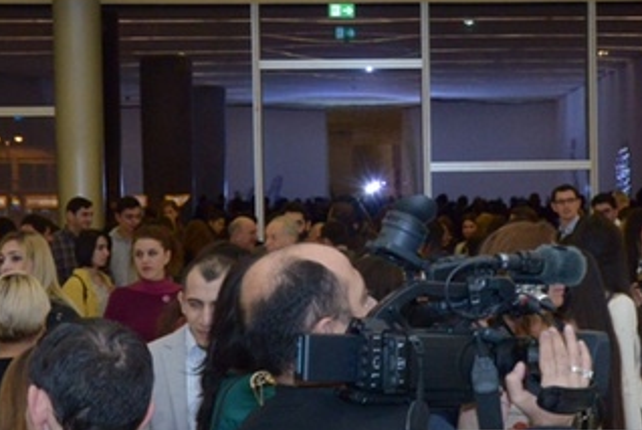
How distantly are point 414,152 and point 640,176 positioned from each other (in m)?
2.74

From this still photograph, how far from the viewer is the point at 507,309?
98.6 inches

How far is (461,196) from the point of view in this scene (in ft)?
59.7

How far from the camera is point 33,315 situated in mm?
4617

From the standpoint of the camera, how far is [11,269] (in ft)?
22.2

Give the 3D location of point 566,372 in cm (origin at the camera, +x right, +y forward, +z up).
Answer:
(38, 240, -24)

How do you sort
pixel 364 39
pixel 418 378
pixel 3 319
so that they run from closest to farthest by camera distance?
pixel 418 378 < pixel 3 319 < pixel 364 39

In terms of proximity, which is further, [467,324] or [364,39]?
[364,39]

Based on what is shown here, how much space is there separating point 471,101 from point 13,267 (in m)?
12.2

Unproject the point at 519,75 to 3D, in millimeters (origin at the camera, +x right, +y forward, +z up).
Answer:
(2319, 18423, 1624)

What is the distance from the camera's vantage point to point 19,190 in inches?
712

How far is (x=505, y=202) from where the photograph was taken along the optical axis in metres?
18.1

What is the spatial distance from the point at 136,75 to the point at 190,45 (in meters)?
0.76

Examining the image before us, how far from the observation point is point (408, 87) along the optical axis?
18216 millimetres

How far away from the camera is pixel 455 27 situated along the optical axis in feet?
59.4

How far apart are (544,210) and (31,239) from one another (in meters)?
11.4

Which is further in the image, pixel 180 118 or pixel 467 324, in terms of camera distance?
pixel 180 118

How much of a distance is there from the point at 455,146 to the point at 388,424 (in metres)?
15.9

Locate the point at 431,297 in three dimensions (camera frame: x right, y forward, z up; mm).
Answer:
(178, 2544, -134)

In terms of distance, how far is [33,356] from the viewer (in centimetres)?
269

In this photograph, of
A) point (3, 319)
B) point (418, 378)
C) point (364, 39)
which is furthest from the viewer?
point (364, 39)

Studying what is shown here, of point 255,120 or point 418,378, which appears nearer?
point 418,378

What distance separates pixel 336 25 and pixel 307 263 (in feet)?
50.7
